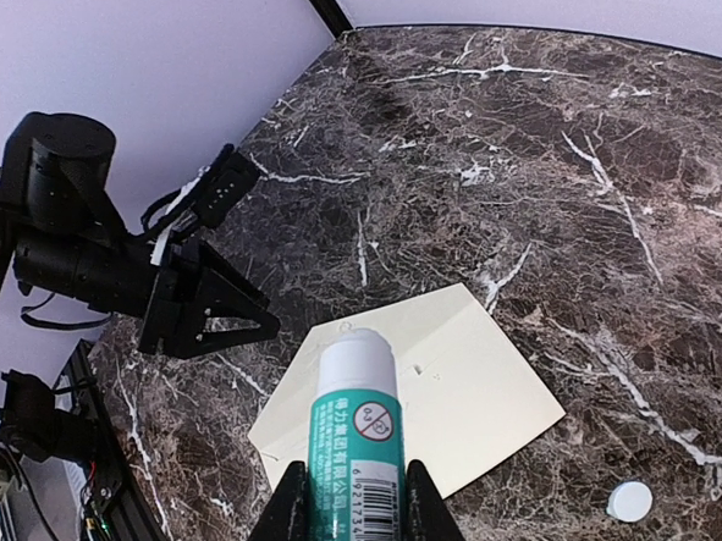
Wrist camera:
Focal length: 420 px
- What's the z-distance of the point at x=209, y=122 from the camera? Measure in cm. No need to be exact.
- around 61 cm
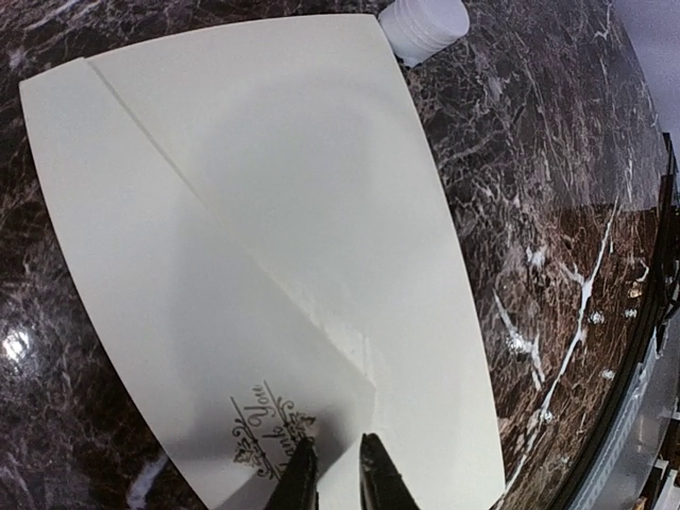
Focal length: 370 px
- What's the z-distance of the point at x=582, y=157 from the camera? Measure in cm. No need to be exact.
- around 18 cm
